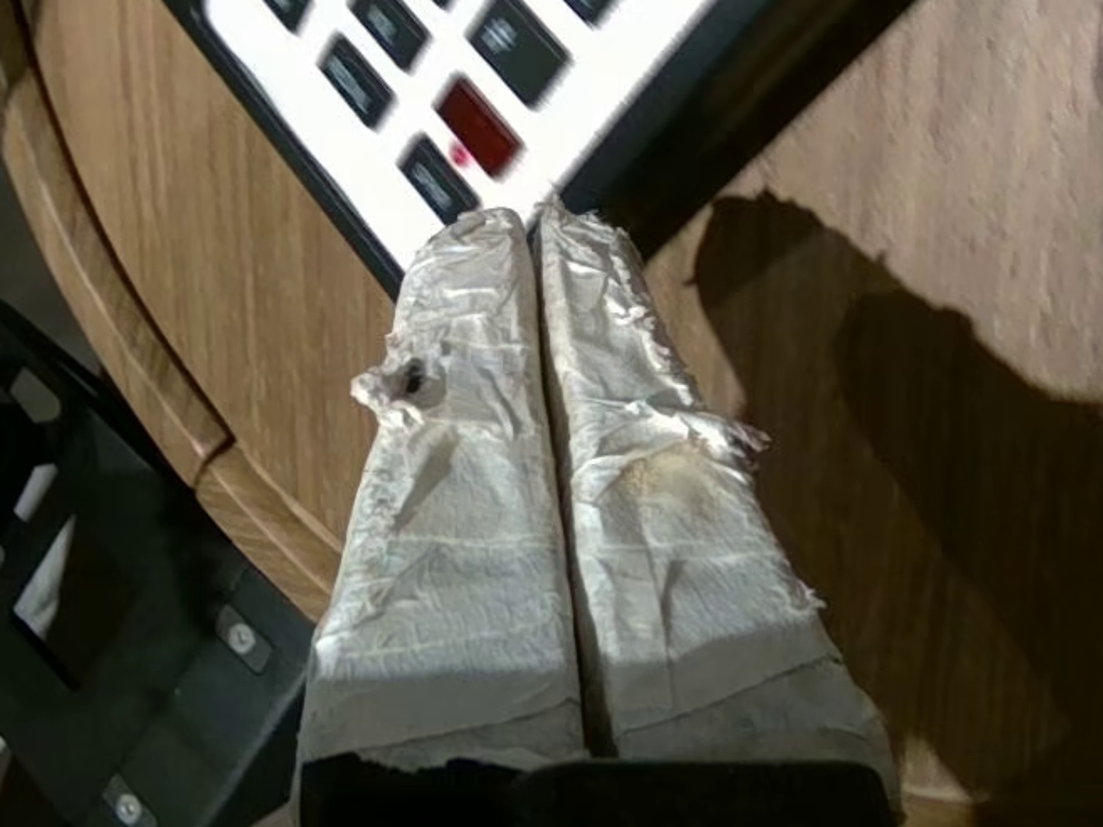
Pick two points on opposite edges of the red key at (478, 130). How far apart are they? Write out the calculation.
Real size ≈ 1.4 cm
Edge pixels: (447, 93), (509, 166)
Size in pixels = √((509 − 447)² + (166 − 93)²) = 96 px
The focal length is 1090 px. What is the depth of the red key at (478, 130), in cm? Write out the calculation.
Depth = focal length × real size / size in pixels = 1090 × 1.4 / 96 = 15.9 cm
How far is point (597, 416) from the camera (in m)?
0.093
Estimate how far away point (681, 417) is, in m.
0.092
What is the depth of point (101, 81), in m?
0.266
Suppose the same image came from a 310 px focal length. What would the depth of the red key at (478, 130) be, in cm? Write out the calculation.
Depth = focal length × real size / size in pixels = 310 × 1.4 / 96 = 4.5 cm
